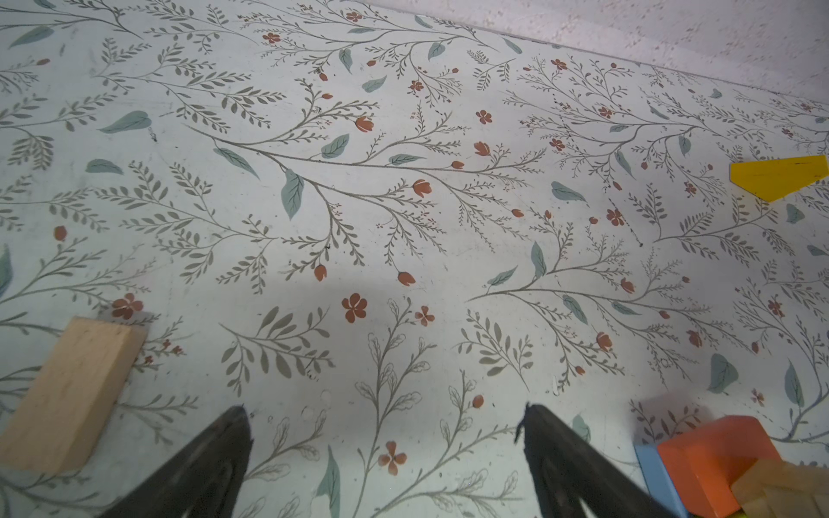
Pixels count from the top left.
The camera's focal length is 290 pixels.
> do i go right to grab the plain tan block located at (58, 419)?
nope
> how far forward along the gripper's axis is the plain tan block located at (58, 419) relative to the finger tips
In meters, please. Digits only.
0.025
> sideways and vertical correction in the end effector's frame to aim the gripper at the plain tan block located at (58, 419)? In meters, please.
0.145 to the left, 0.031 down
